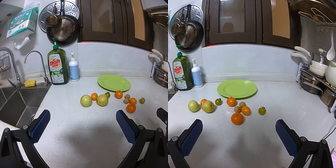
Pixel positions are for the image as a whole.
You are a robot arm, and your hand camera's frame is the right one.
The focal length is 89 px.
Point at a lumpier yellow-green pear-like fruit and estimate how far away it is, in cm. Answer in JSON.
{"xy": [208, 106], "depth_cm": 31.9}
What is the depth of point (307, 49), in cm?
48.2
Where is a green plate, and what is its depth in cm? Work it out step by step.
Pixel: (237, 88)
Edges: (216, 89), (257, 89)
Size in pixels = 257 - 216 = 41 px
Physical size: about 22.1 cm
Depth = focal length * physical size / size in pixels = 89 * 22.1 / 41 = 48.0 cm
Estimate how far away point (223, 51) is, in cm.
51.7
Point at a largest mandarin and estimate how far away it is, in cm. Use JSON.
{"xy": [237, 118], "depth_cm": 27.8}
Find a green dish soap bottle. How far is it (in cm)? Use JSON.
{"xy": [182, 75], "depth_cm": 44.9}
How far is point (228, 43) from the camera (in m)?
0.549
